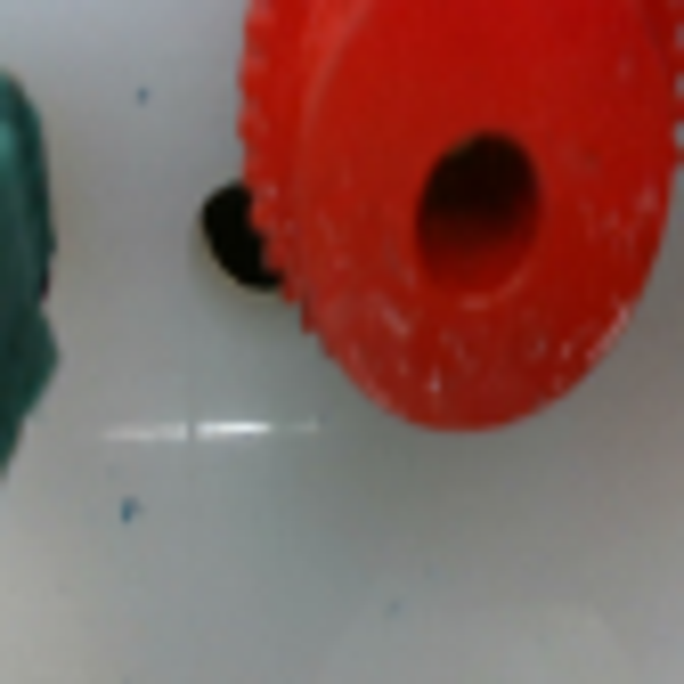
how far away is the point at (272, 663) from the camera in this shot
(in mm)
approx. 425 mm
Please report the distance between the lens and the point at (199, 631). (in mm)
approx. 416 mm
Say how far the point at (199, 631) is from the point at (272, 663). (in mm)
approx. 61 mm
